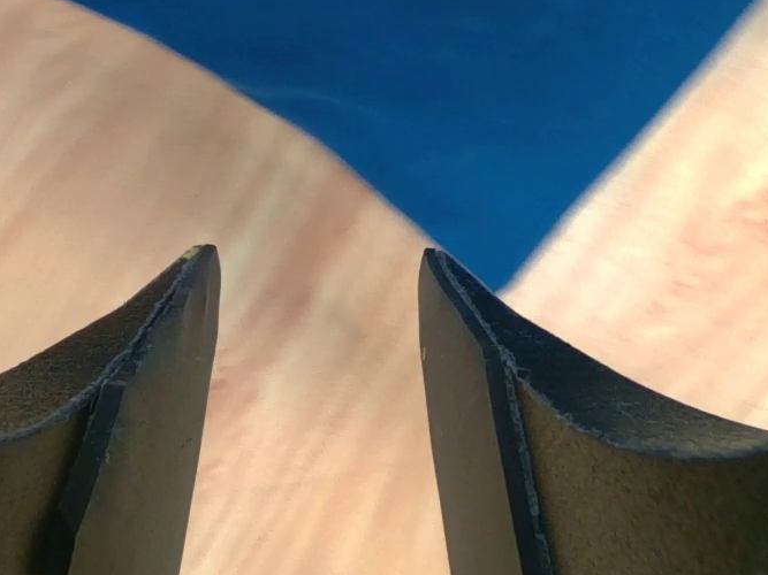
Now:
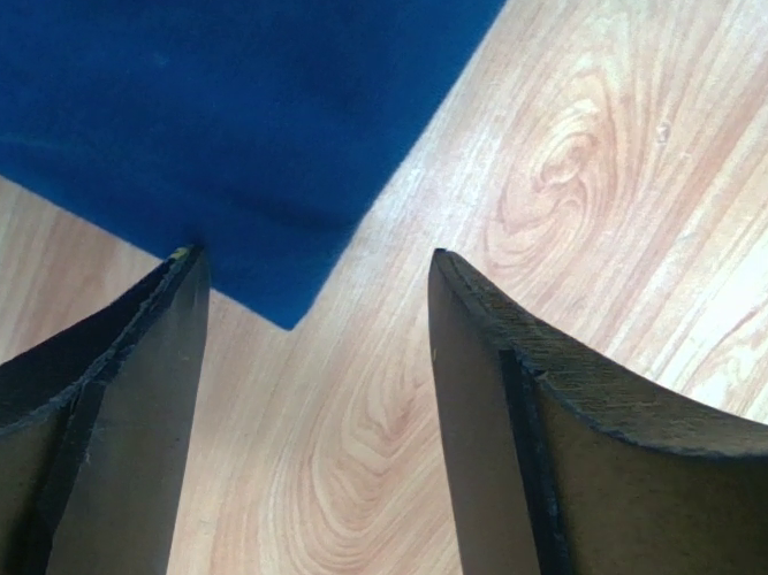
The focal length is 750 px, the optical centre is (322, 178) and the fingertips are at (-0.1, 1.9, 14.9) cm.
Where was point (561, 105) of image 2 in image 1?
[760, 149]
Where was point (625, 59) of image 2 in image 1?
out of view
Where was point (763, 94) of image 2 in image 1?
out of view
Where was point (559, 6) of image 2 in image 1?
out of view
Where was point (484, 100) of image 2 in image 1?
[688, 134]
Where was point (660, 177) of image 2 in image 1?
out of view
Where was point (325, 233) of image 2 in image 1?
[531, 223]
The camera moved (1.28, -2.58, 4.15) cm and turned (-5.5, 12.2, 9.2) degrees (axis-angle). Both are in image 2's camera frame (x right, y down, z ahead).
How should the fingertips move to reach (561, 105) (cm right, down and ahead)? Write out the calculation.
Match in image 1: (760, 149)
Lens distortion: small
Without the rotation = (760, 149) rotated by (5.5, -12.2, -9.2) degrees = (557, 30)
Parallax in y = 30 - 105 = -75 px
Pixels from centre = 30 - 178 = -148 px
Depth = (focal length × move down - pixels from centre × move ahead) / parallax = (750 × (-2.58) - (-148) × 4.15) / (-75) = (-1935 - (-614.2)) / (-75) = -1320.8 / (-75) = 17.6 cm
Right of the camera = (x - centre x) × depth / focal length = (561 - 322) × 17.6 / 750 = 5.6 cm
Down from the camera = (y - centre y) × depth / focal length = (105 - 178) × 17.6 / 750 = -1.7 cm
From the fingertips = (right, down, depth) - fingertips = (5.6, -1.7, 17.6) - (-0.1, 1.9, 14.9) = (5.7, -3.6, 2.7) cm
Is that point where the fingertips would close? no
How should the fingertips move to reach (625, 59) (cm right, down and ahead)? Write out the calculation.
Match in image 1: out of view, so can't triangulate
Depth ≈ 17.4 cm
Right of the camera = (x - centre x) × depth / focal length = (625 - 322) × 17.4 / 750 = 7.0 cm
Down from the camera = (y - centre y) × depth / focal length = (59 - 178) × 17.4 / 750 = -2.8 cm
From the fingertips = (right, down, depth) - fingertips = (7.0, -2.8, 17.4) - (-0.1, 1.9, 14.9) = (7.1, -4.7, 2.5) cm
Is that point where the fingertips would close? no
